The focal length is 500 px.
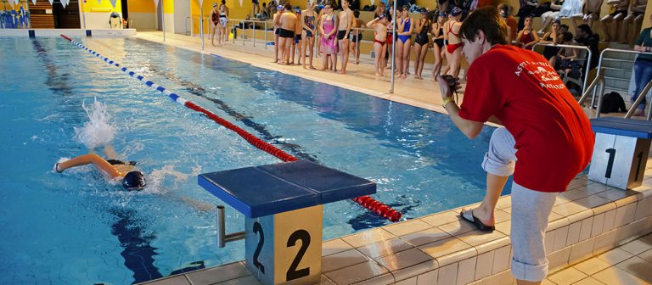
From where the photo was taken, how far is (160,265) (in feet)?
9.01

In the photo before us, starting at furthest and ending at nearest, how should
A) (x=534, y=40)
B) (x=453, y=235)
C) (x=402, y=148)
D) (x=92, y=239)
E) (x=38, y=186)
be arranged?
(x=534, y=40)
(x=402, y=148)
(x=38, y=186)
(x=92, y=239)
(x=453, y=235)

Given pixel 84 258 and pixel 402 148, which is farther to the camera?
pixel 402 148

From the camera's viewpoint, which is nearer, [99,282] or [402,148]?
[99,282]

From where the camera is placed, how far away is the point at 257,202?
1.61 meters

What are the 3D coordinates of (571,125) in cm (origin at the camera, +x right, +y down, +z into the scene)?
(83, -6, 170)

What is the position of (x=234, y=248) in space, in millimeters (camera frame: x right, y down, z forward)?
(-545, 631, 2980)

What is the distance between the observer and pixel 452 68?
323 inches

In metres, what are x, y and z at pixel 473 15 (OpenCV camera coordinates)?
(0.56, -0.48, 1.89)

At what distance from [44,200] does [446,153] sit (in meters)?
3.57

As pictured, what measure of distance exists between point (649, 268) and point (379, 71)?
802 centimetres

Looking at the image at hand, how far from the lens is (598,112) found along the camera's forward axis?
5.90 metres

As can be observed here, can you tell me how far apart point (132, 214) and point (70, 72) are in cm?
801

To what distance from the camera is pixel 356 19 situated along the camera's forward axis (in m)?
13.2

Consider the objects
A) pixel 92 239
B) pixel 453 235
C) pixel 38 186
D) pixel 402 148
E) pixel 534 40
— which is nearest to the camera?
pixel 453 235

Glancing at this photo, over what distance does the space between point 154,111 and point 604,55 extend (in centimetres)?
829

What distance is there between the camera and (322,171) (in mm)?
2061

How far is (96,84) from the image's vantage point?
865 cm

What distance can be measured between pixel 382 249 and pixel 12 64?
1151cm

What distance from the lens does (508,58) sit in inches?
68.1

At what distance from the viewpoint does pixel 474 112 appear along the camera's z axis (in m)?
1.79

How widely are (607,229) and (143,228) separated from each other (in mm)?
2809

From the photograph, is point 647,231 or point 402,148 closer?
point 647,231
